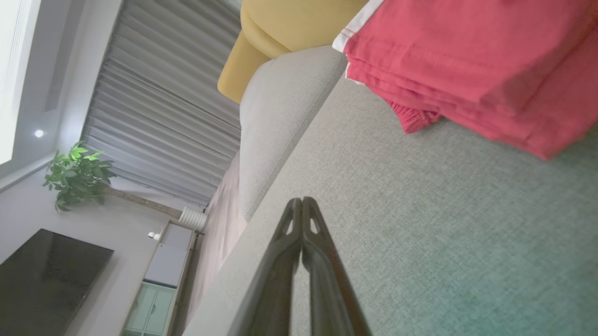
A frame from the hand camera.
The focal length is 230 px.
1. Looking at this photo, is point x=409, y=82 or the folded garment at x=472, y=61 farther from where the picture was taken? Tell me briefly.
Probably point x=409, y=82.
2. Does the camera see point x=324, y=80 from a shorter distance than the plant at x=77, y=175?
yes
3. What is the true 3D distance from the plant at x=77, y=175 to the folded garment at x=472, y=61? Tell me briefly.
My estimate is 12.2 ft.
